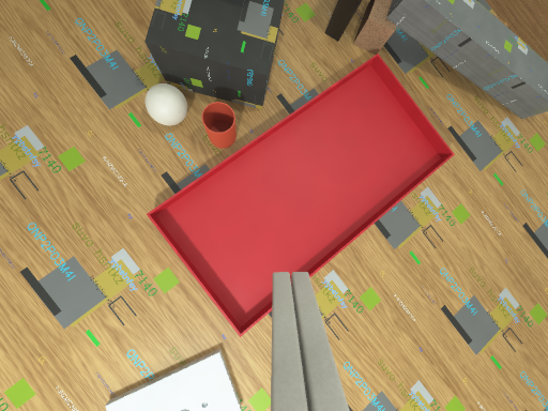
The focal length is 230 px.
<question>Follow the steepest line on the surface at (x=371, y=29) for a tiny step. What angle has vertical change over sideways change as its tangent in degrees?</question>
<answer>90</answer>
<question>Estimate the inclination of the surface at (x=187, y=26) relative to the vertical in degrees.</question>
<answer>90</answer>
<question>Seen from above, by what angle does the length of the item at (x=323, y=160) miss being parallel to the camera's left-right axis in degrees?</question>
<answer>38</answer>
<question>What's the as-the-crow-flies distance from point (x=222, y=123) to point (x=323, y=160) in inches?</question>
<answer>5.3</answer>
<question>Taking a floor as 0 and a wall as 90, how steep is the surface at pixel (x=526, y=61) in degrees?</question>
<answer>10</answer>
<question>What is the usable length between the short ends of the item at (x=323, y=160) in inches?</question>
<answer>13.3</answer>
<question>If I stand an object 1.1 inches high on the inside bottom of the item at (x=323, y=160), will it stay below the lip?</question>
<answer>nope</answer>
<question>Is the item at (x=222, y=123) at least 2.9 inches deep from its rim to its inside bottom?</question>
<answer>nope</answer>
